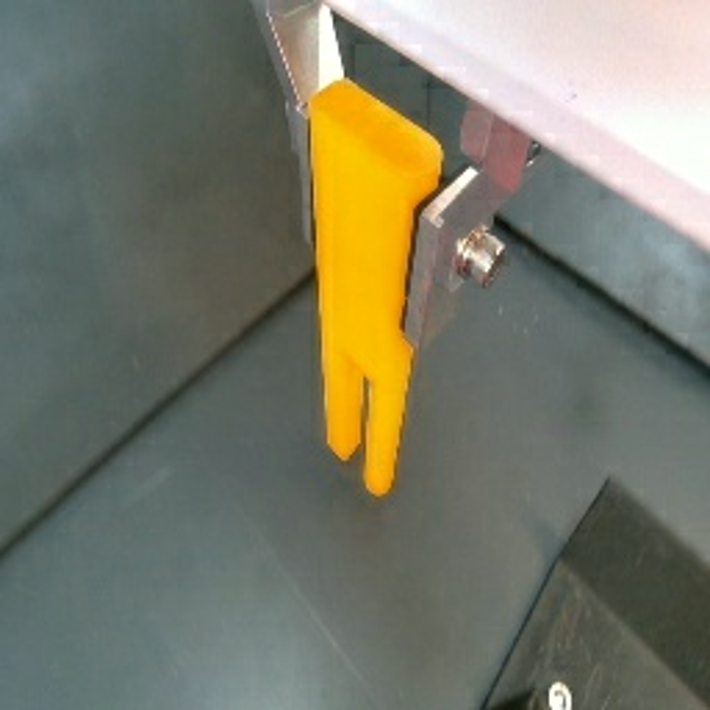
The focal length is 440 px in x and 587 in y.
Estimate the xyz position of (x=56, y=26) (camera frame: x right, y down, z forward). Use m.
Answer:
(-0.154, -0.132, 0.229)

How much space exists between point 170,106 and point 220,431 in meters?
0.150

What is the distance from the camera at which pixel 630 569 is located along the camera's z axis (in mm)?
206

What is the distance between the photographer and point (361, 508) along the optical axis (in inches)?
9.54

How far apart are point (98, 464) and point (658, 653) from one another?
0.299 meters

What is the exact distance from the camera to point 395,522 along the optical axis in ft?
0.783

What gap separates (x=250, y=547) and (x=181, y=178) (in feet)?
0.556

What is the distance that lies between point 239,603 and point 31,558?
0.377ft

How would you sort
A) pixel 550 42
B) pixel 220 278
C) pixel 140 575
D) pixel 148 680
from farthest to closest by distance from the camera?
pixel 220 278 > pixel 140 575 > pixel 148 680 > pixel 550 42

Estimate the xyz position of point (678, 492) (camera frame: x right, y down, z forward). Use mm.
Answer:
(189, 58, 245)

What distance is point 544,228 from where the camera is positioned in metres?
0.322

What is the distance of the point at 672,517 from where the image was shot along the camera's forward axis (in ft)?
0.784

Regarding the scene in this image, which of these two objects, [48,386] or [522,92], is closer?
[522,92]

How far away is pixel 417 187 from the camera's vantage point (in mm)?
109

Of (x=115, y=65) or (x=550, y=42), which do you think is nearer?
(x=550, y=42)

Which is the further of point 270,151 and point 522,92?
point 270,151

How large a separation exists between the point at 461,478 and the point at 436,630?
65 mm

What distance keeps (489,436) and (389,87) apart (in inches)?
8.63

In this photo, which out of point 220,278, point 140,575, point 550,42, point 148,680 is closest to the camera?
point 550,42

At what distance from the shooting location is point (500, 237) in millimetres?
342

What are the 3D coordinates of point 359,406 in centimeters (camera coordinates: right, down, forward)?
(0.6, 1.7, 20.6)

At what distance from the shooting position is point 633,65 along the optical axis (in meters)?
0.061

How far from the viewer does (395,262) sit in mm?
125
